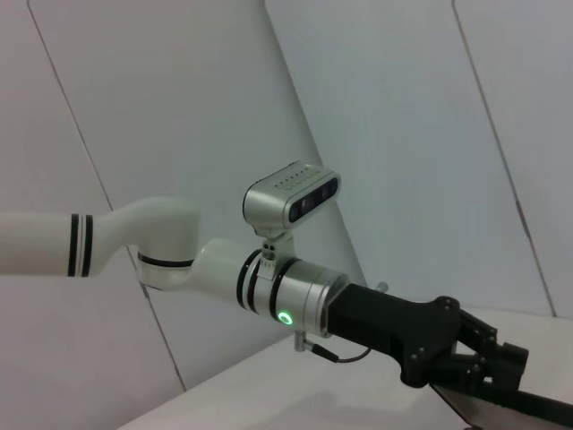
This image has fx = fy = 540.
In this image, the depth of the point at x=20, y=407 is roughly 858 millimeters.
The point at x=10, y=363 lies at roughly 851 millimeters from the camera.
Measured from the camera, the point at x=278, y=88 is 1029 millimeters away.
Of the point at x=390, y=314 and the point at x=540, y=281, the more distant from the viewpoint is the point at x=540, y=281.
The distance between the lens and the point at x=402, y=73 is 824 millimeters.
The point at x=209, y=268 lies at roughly 594 millimeters from the camera.
